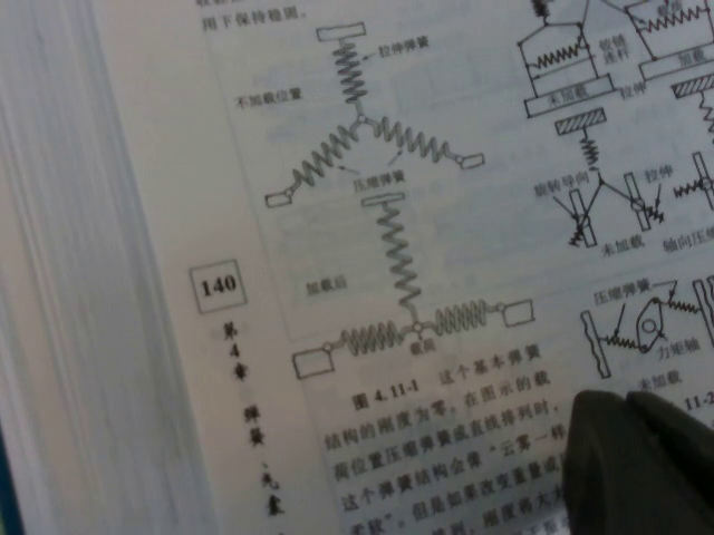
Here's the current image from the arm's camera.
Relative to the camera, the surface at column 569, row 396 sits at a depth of 12.7 centimetres.
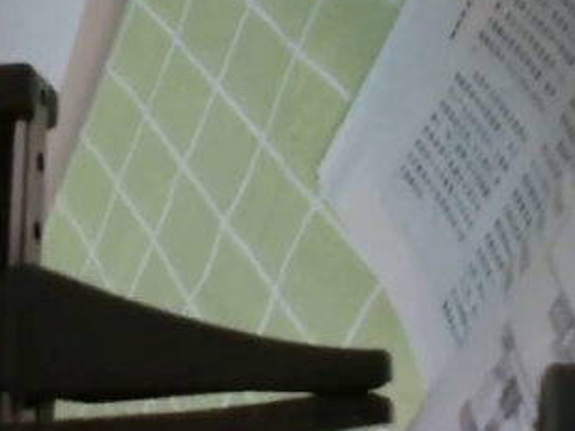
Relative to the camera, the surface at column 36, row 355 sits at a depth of 22.5 centimetres.
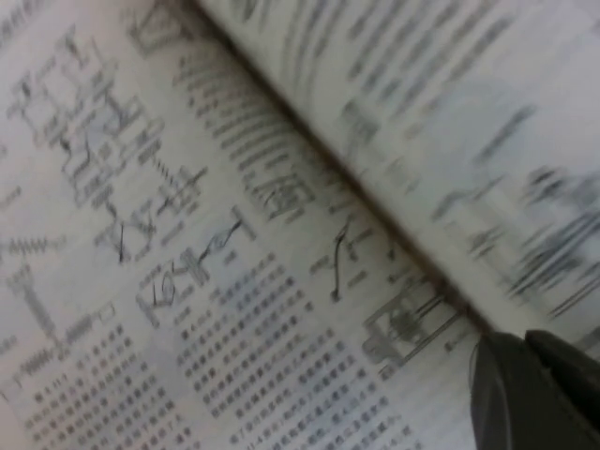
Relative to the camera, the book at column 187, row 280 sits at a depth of 19.8 centimetres.
